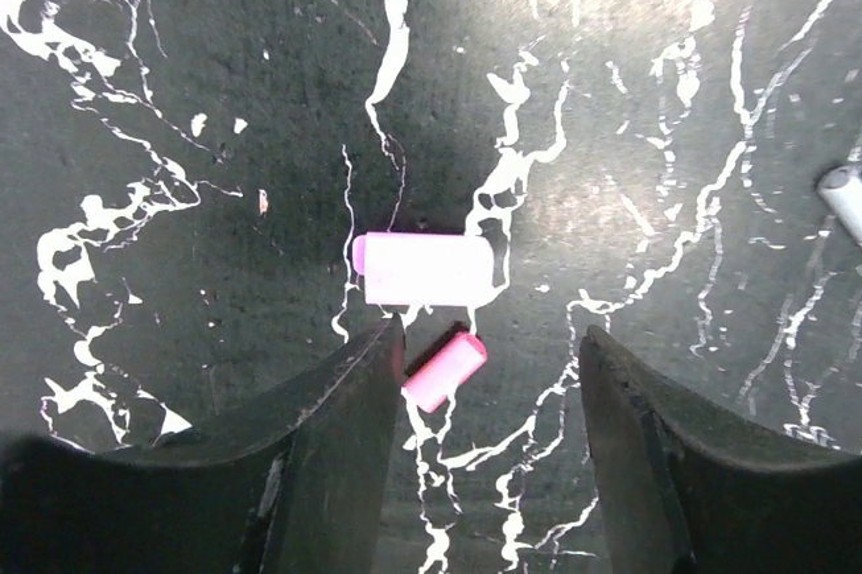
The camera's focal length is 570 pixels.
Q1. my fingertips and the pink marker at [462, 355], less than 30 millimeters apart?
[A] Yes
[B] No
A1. [B] No

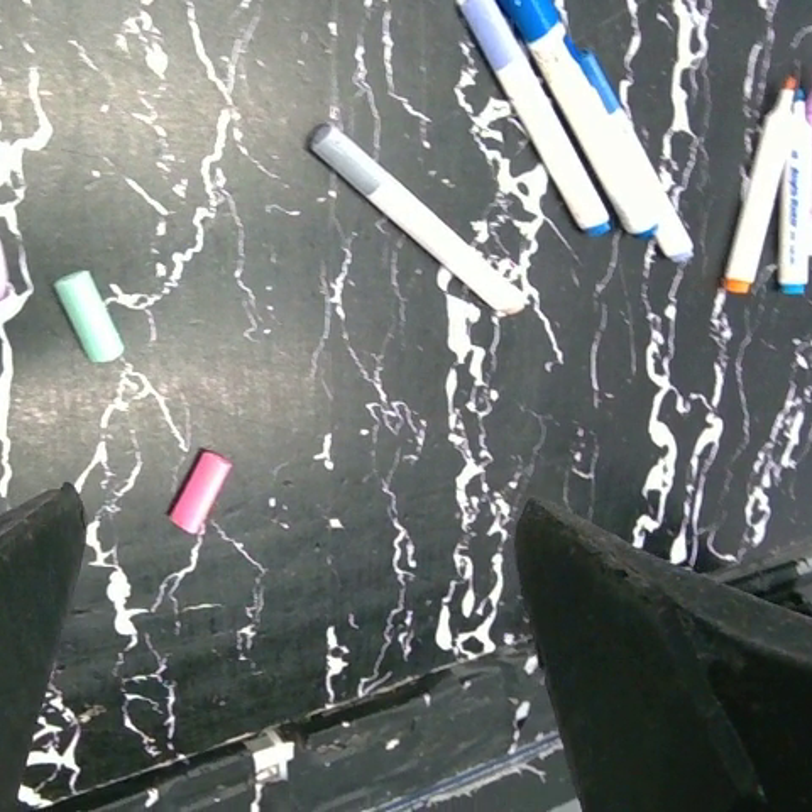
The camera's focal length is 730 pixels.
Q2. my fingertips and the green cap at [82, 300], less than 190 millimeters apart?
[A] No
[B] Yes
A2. [B] Yes

